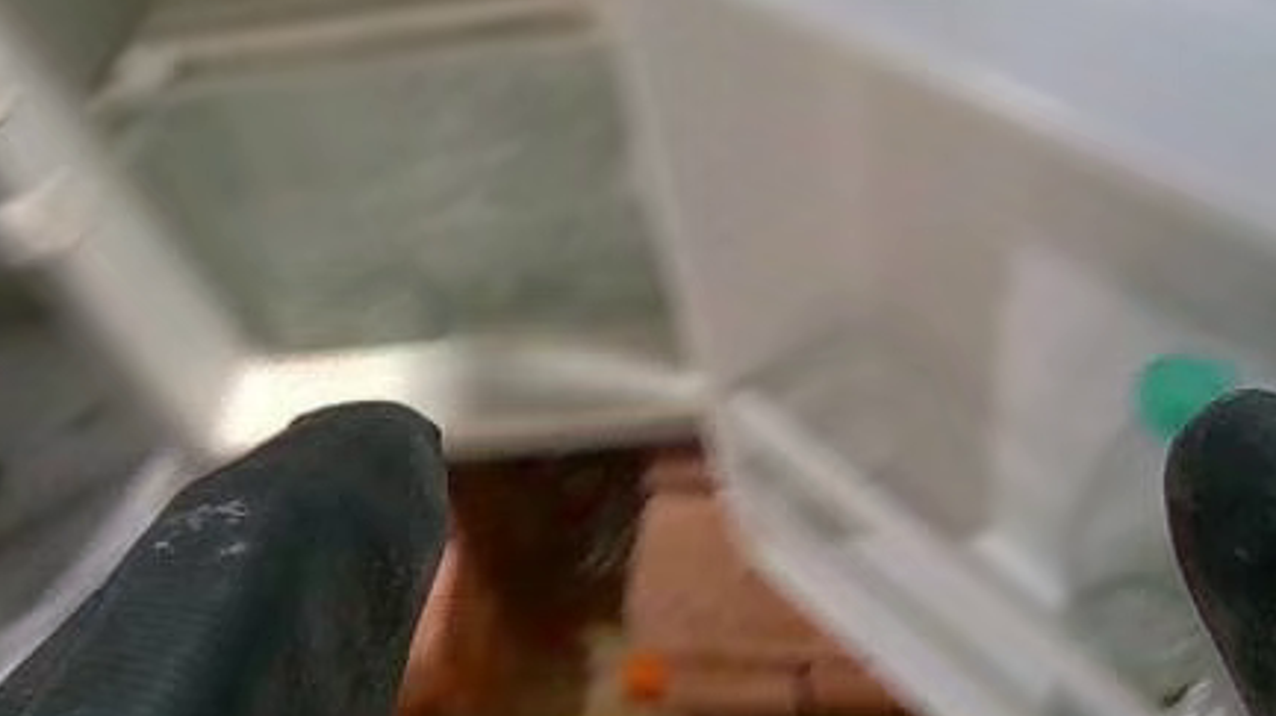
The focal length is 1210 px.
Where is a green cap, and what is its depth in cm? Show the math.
Position in the image: (1174, 387)
Opposite edges: (1139, 417), (1209, 359)
Size in pixels = sqrt((1209 - 1139)^2 + (417 - 359)^2) = 91 px
Real size: about 2.7 cm
Depth = focal length * real size / size in pixels = 1210 * 2.7 / 91 = 35.9 cm
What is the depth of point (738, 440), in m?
0.55
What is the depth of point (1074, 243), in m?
0.39
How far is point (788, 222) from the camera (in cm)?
49.2
